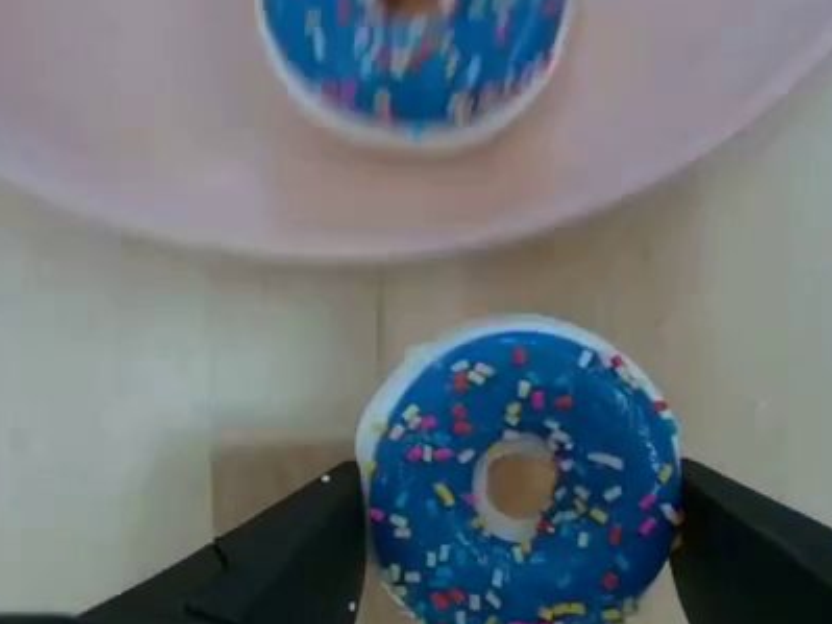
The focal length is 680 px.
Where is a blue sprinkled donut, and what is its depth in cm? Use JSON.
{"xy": [511, 587], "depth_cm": 8.6}
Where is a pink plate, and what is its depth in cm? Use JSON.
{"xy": [105, 94], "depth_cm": 10.5}
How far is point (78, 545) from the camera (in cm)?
11.1
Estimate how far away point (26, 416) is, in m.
0.110
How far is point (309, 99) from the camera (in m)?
0.095
